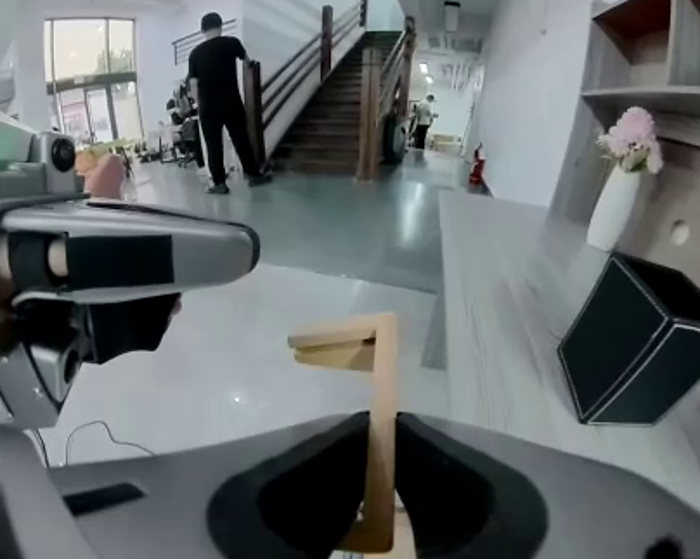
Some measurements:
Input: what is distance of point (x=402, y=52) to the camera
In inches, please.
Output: ~118.8 inches.
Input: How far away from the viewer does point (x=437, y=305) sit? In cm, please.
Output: ~85.7 centimetres.
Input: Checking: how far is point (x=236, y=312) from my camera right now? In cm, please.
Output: ~132.2 centimetres.
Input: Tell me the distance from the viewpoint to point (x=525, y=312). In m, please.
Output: ~0.264 metres.
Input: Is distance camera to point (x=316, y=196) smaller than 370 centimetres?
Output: Yes.
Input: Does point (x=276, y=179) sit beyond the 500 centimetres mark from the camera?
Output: No.
